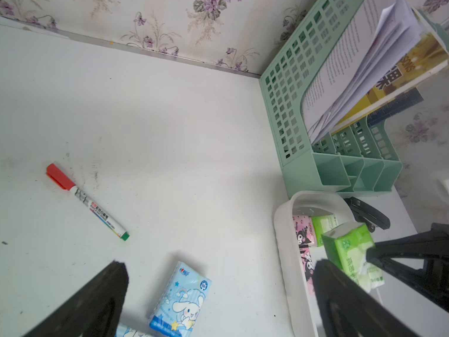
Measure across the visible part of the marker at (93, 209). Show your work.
True size ≈ 14.2 cm
Edges: (47, 166), (126, 239)
Size in pixels = sqrt((126 - 47)^2 + (239 - 166)^2) = 108 px
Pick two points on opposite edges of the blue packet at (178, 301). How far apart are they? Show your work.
True size ≈ 5.3 cm
Edges: (163, 293), (199, 312)
Size in pixels = sqrt((199 - 163)^2 + (312 - 293)^2) = 41 px
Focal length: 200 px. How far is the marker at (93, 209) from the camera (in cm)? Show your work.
Distance from the camera = focal length * true size / size in pixels = 200 * 14.2 / 108 = 26.3 cm
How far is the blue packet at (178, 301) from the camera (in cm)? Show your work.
Distance from the camera = focal length * true size / size in pixels = 200 * 5.3 / 41 = 25.9 cm
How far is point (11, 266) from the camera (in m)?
0.228
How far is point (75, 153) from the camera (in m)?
0.301
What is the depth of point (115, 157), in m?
0.323
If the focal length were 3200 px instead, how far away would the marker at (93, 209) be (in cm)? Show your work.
Distance from the camera = focal length * true size / size in pixels = 3200 * 14.2 / 108 = 420.7 cm
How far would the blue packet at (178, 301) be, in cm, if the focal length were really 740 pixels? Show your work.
Distance from the camera = focal length * true size / size in pixels = 740 * 5.3 / 41 = 95.7 cm
